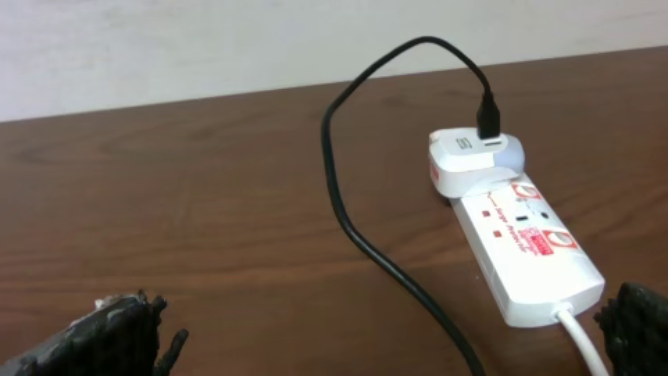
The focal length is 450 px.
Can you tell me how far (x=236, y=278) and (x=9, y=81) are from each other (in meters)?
0.47

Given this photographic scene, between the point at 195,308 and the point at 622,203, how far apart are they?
0.33 meters

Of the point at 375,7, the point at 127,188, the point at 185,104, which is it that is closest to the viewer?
the point at 127,188

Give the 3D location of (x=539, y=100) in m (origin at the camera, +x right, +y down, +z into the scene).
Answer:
(0.233, -0.099, 0.487)

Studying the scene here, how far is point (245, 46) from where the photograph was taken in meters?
0.58

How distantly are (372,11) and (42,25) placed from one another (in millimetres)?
394

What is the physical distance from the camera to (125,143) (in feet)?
1.71

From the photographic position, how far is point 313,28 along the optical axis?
0.56 metres

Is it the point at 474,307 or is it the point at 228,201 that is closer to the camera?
the point at 474,307

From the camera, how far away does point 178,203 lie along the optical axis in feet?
1.35

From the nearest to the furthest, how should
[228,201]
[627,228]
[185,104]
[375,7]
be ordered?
1. [627,228]
2. [228,201]
3. [375,7]
4. [185,104]

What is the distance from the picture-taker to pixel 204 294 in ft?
1.05

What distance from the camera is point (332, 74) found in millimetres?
602

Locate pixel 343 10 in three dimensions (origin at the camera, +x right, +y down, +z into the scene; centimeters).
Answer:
(1.3, -22.2, 55.4)

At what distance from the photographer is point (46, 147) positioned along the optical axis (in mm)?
540

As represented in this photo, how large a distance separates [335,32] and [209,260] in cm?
35.0

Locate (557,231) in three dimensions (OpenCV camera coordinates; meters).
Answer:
(0.148, 0.028, 0.287)

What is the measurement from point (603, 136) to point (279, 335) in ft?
1.14

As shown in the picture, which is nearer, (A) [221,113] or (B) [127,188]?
(B) [127,188]

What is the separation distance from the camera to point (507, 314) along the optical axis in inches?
10.20

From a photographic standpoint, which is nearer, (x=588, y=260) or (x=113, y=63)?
(x=588, y=260)

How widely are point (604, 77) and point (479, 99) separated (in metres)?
0.17

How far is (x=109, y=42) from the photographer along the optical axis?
22.26 inches
